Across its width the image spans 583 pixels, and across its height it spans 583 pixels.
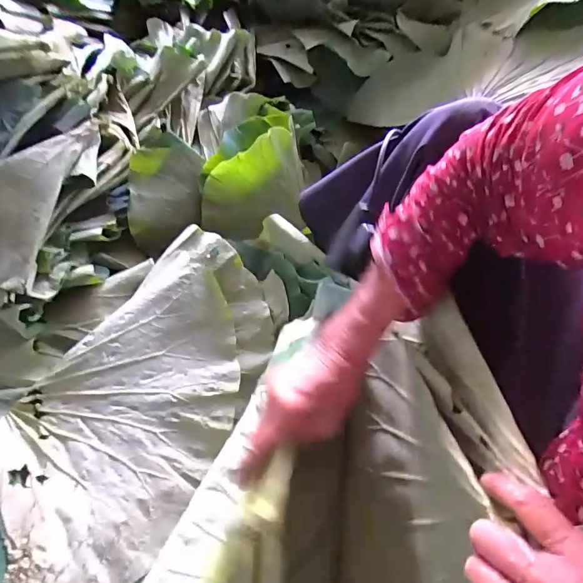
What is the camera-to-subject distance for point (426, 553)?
1.225ft

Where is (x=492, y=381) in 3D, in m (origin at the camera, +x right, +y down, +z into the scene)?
(0.154, 0.069, 0.307)

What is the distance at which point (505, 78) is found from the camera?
71.3 centimetres

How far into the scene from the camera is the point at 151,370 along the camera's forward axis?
21.41 inches

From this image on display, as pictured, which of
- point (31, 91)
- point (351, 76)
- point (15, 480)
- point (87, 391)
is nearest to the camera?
point (15, 480)

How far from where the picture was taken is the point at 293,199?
0.760 meters

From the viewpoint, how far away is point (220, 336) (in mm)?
592

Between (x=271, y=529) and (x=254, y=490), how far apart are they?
0.033 m

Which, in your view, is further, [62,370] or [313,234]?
[313,234]

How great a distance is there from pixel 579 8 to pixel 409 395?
2.422 ft

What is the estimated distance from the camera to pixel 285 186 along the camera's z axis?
2.436 ft

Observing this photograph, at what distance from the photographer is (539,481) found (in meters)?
0.261

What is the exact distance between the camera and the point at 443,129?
43.0 centimetres

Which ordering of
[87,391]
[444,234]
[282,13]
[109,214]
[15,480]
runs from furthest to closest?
[282,13]
[109,214]
[87,391]
[15,480]
[444,234]

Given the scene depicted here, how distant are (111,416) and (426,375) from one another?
0.388 metres

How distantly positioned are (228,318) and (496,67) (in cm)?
67.1

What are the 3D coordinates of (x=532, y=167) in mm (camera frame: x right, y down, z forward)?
(169, -87, 282)

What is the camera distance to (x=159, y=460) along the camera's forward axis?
1.647 feet

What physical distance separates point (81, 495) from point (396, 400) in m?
0.370

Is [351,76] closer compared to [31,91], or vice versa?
[31,91]

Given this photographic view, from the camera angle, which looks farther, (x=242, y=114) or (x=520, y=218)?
(x=242, y=114)

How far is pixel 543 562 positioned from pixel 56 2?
108.3 centimetres

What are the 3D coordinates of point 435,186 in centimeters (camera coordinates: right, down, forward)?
(12.3, -9.0, 34.4)
